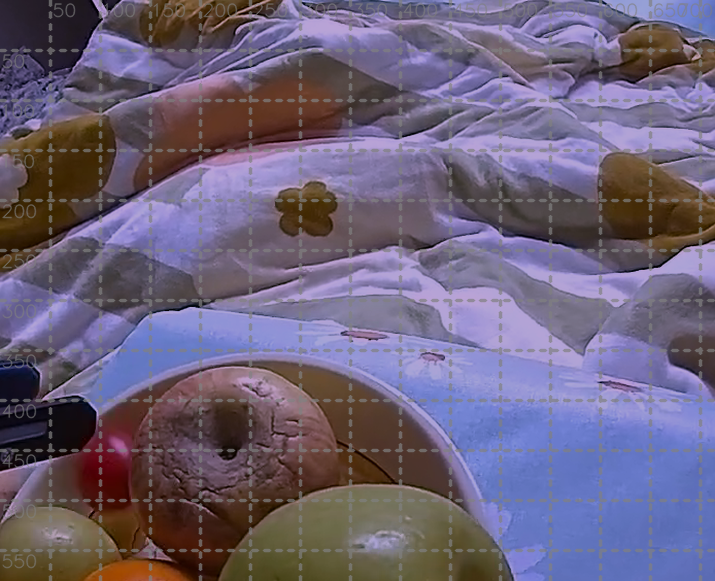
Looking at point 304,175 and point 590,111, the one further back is point 590,111.
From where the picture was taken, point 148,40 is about thirty-seven inches away.
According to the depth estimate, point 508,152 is twenty-six inches from the camera.
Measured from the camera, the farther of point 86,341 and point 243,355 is point 86,341.
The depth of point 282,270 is twenty-six inches.
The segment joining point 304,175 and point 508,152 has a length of nine inches.
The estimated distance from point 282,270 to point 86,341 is nine inches.
